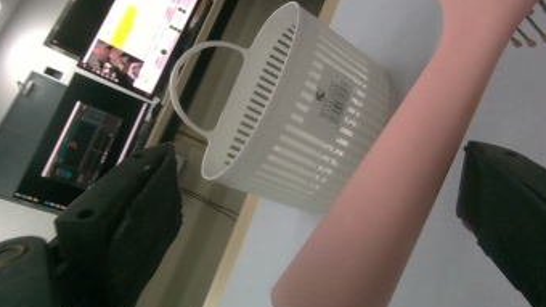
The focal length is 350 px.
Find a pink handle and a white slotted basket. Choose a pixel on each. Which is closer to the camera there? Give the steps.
Pink handle: pixel (334, 286), depth ≈ 8.1 cm
White slotted basket: pixel (293, 135), depth ≈ 23.5 cm
Comparison: 8.1 < 23.5
Answer: pink handle
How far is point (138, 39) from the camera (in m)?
1.672
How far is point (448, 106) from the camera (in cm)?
8.7
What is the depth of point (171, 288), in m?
1.398
